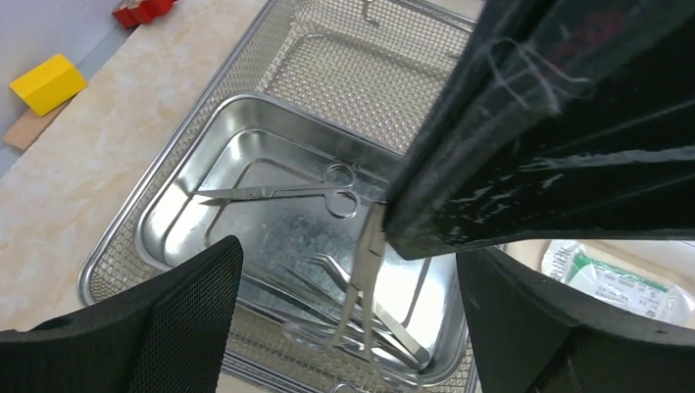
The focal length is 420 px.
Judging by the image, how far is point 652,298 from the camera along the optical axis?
35.3cm

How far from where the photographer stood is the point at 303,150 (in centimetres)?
38.0

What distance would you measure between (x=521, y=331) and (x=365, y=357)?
0.235 meters

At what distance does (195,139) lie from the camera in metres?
0.322

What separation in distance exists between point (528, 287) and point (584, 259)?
1.033ft

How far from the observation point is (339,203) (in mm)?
362

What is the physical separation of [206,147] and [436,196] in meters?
0.297

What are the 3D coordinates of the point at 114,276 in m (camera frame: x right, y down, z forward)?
(-0.150, 0.051, 0.271)

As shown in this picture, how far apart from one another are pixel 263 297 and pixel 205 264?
0.222 meters

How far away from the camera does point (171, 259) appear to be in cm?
33.0

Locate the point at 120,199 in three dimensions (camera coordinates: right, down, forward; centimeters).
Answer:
(-18.9, 0.2, 35.0)

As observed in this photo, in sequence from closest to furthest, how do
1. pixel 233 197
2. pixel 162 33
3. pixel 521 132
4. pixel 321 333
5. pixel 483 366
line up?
pixel 521 132 < pixel 483 366 < pixel 321 333 < pixel 233 197 < pixel 162 33

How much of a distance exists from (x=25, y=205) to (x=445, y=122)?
0.384 meters

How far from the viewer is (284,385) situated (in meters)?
0.243

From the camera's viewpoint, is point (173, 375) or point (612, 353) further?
point (173, 375)

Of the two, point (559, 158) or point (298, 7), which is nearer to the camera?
point (559, 158)

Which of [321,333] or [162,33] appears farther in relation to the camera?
[162,33]

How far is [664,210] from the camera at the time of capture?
2.78 inches

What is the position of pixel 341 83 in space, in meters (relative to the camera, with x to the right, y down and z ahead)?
(-0.006, -0.113, 0.423)

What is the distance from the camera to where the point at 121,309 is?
0.082 m

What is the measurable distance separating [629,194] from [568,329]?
0.025 metres

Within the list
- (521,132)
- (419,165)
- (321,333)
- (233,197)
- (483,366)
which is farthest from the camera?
(233,197)

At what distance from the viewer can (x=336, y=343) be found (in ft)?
1.026
